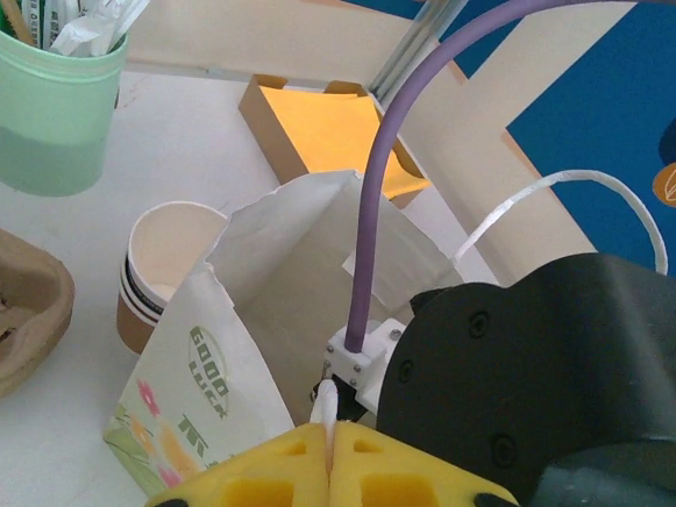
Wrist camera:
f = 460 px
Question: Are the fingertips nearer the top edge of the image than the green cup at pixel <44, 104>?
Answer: No.

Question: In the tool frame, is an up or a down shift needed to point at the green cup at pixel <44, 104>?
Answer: Up.

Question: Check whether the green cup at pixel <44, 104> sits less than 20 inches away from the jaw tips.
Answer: Yes.

